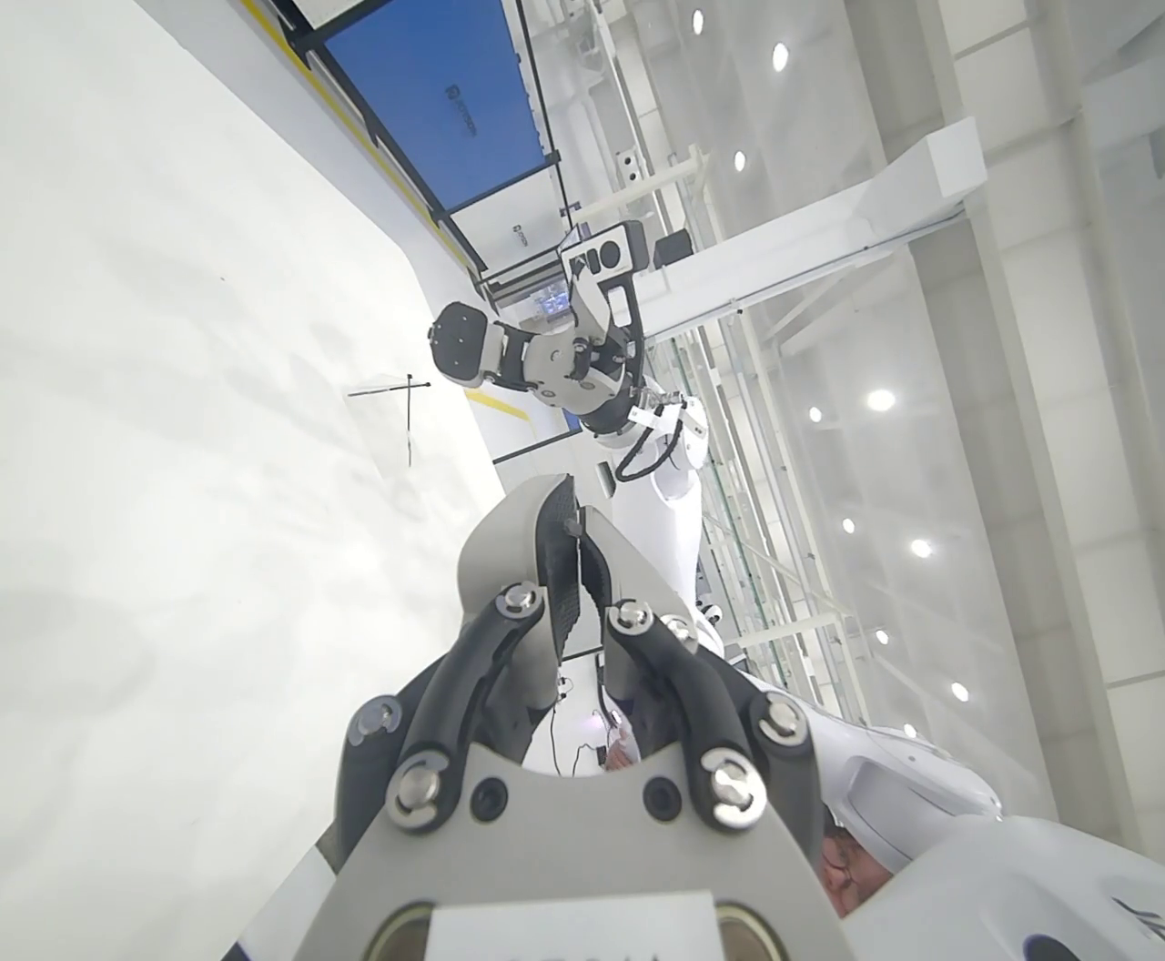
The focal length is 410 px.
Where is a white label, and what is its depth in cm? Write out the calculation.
Pixel: (649, 925)
Opposite edges: (430, 926), (716, 926)
Span in pixels = 716 - 430 = 286 px
True span ≈ 3.3 cm
Depth = focal length × true span / span in pixels = 410 × 3.3 / 286 = 4.7 cm
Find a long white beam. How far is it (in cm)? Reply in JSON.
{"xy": [859, 225], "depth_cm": 245.6}
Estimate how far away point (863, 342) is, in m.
3.088
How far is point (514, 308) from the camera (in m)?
3.683
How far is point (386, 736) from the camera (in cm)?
7.0
